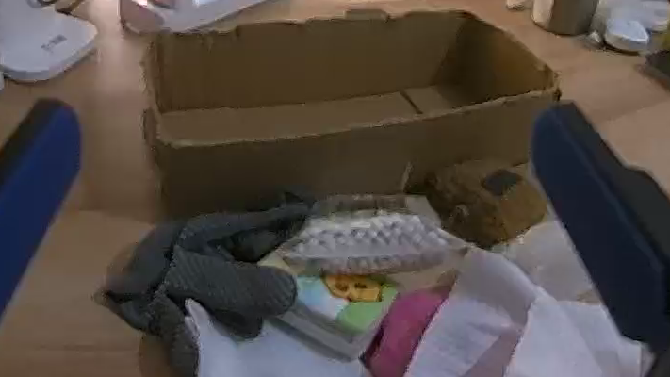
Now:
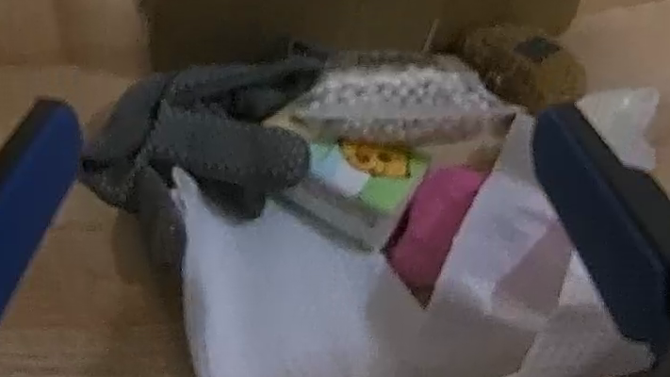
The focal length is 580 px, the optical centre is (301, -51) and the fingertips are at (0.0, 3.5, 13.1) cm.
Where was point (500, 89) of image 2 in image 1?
[466, 221]
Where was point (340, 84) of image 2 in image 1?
[321, 230]
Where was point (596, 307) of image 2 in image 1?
out of view
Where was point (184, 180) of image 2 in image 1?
[196, 309]
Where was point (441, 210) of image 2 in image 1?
[407, 326]
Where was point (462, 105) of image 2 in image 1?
[422, 243]
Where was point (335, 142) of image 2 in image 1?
[318, 276]
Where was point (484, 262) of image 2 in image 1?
[442, 366]
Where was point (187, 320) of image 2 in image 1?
out of view
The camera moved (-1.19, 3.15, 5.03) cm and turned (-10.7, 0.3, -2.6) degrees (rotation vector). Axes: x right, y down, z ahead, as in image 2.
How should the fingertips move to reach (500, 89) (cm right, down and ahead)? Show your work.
Match in image 1: (466, 221)
Lens distortion: too large to triangulate
Estimated depth: about 27.7 cm
Right of the camera: about 10.2 cm
Down from the camera: about 7.1 cm
Offset = (right, down, depth) - fingertips = (10.2, 7.1, 27.7) - (0.0, 3.5, 13.1) = (10.2, 3.6, 14.6) cm
Is that point where the fingertips would close? no
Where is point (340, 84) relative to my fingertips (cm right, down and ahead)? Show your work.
Match in image 1: (321, 230)
Lens distortion: large, but it mostly cancels out here
With the camera's turn undone = (321, 230) rotated by (10.7, -0.3, 2.6) degrees = (307, 107)
Shift in x = 307 - 340 = -33 px
Pixels from centre = 307 - 301 = 6 px
Depth = (focal length * move right - pixels from centre * move ahead) / shift = (580 * (-1.19) - 6 * 5.03) / (-33) = (-690.2 - 30.18) / (-33) = -720.38 / (-33) = 21.8 cm
Right of the camera = (x - centre x) * depth / focal length = (340 - 301) * 21.8 / 580 = 1.5 cm
Down from the camera = (y - centre y) * depth / focal length = (84 - (-51)) * 21.8 / 580 = 5.1 cm
Offset = (right, down, depth) - fingertips = (1.5, 5.1, 21.8) - (0.0, 3.5, 13.1) = (1.5, 1.6, 8.7) cm
Is that point where the fingertips would close? no
